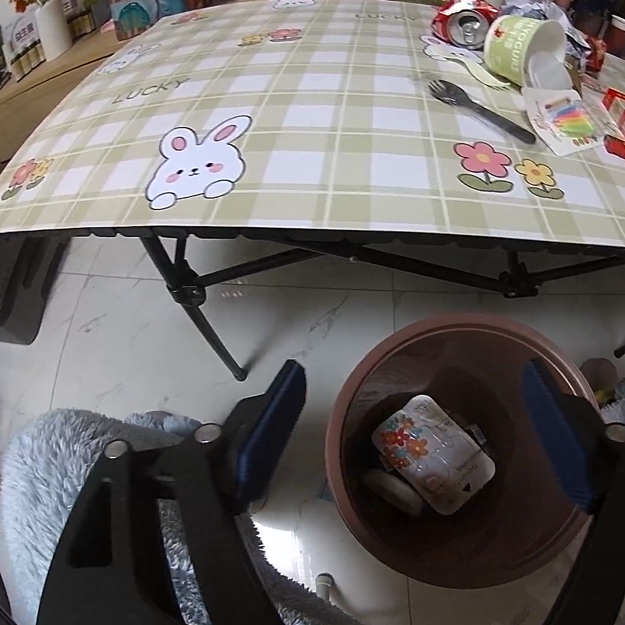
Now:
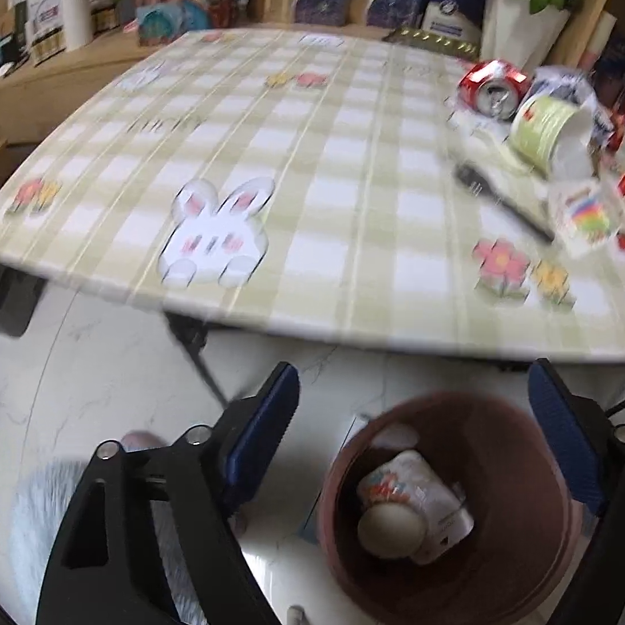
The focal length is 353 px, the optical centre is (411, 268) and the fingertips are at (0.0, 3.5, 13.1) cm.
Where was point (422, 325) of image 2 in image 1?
[403, 216]
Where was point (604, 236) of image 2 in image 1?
[590, 140]
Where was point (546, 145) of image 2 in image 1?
[518, 57]
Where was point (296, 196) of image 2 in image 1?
[274, 123]
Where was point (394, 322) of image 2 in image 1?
[374, 215]
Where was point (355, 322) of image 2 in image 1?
[333, 219]
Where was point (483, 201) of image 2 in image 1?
[460, 110]
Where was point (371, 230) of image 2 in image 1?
[347, 142]
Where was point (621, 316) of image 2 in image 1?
[615, 210]
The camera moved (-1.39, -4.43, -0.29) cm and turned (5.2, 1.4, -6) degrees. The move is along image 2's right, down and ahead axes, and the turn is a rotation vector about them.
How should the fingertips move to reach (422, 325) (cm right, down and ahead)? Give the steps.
Match in image 1: (403, 216)
Lens distortion: small
Corrected for the turn = (403, 216) rotated by (-5.2, -1.4, 6) degrees = (398, 247)
Parallax in y = 247 − 325 = -78 px
Pixels from centre = 247 − 268 = -21 px
Depth = (focal length × move down − pixels from centre × move ahead) ÷ parallax = (353 × (-4.43) − (-21) × (-0.29)) ÷ (-78) = (-1563.79 − 6.09) ÷ (-78) = -1569.88 ÷ (-78) = 20.1 cm
Right of the camera = (x − centre x) × depth ÷ focal length = (422 − 411) × 20.1 ÷ 353 = 0.6 cm
Down from the camera = (y − centre y) × depth ÷ focal length = (325 − 268) × 20.1 ÷ 353 = 3.2 cm
From the fingertips = (right, down, depth) − fingertips = (0.6, 3.2, 20.1) − (0.0, 3.5, 13.1) = (0.6, -0.3, 7.0) cm
Between the fingers? no
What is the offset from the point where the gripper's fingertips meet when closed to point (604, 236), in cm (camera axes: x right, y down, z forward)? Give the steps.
Match in image 1: (590, 140)
Lens distortion: too large to triangulate
Estimated depth ≈ 30.5 cm
Right of the camera ≈ 18.8 cm
Down from the camera ≈ -3.1 cm
From the fingertips = (right, down, depth) − fingertips = (18.8, -3.1, 30.5) − (0.0, 3.5, 13.1) = (18.8, -6.6, 17.4) cm
Between the fingers? no
